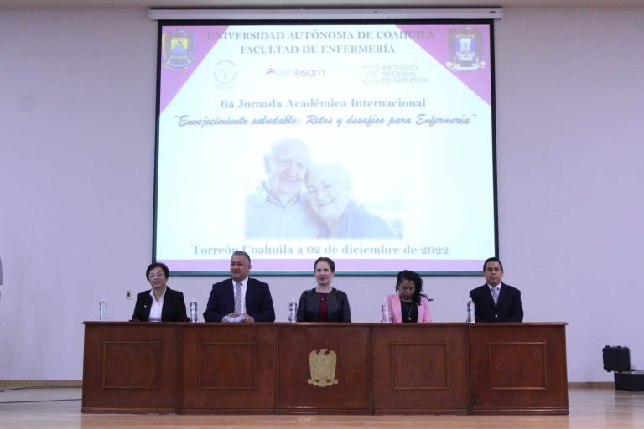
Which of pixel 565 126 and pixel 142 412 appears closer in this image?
pixel 142 412

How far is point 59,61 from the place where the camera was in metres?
8.01

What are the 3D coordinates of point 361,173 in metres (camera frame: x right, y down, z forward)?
(0.39, -0.41, 7.80)

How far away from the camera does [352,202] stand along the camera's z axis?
7758mm

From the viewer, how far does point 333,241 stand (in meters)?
7.69

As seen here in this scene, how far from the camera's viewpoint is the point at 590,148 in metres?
7.86

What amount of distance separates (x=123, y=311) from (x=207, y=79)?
8.00 ft

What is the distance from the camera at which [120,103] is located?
7.94 metres

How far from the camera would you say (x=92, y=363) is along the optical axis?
5.29m

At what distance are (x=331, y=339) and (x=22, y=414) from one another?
2.11 m

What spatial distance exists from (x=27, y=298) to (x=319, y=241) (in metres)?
2.93

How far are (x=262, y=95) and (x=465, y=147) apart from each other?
2071 millimetres

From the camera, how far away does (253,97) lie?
25.8 ft

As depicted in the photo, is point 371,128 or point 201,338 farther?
point 371,128

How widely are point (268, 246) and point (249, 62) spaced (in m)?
1.86

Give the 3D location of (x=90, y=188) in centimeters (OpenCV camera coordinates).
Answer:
(-230, -25, 788)

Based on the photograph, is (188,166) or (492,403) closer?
(492,403)

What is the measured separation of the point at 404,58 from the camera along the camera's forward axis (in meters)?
7.88

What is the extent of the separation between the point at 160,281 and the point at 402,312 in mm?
1772

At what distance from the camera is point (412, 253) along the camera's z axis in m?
7.68

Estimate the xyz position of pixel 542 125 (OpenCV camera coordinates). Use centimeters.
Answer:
(220, -89, 787)
